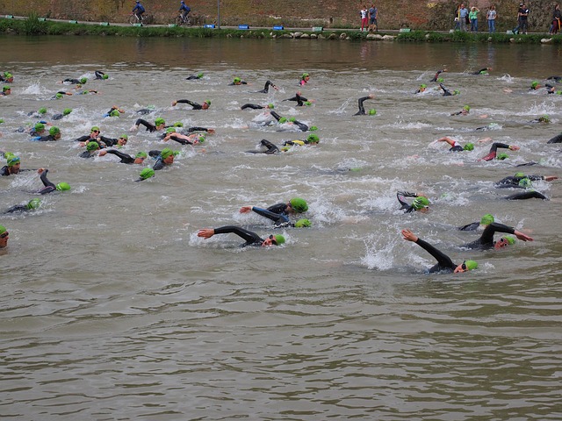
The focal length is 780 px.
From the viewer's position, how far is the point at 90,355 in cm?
907

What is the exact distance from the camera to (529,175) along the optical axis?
16.8 m

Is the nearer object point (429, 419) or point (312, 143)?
point (429, 419)

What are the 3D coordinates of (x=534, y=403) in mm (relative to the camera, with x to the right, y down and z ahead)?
(2532, 1935, 7781)

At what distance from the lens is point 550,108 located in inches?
1008

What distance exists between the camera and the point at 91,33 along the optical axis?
5103 cm

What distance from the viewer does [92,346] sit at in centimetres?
931

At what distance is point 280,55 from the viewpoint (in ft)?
133

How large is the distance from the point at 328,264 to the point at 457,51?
102 feet

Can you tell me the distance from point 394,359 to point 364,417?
4.42 ft

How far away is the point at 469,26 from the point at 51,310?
4068 cm

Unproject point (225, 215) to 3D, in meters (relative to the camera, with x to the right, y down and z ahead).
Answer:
(-1.07, 0.09, 14.91)

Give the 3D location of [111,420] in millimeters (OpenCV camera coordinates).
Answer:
(-1663, 2059, 7621)

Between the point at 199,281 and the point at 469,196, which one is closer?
the point at 199,281

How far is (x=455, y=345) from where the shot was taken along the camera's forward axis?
9.17 metres

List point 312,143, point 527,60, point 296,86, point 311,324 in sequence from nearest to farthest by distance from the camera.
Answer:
point 311,324
point 312,143
point 296,86
point 527,60

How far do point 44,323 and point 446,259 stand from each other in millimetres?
5760

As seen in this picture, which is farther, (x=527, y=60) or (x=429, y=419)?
(x=527, y=60)

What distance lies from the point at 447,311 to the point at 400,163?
912 cm

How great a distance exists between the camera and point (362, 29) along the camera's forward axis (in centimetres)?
4712

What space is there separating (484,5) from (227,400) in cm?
4318

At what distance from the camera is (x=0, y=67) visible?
36625 mm

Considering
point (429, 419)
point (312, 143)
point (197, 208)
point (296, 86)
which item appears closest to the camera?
point (429, 419)
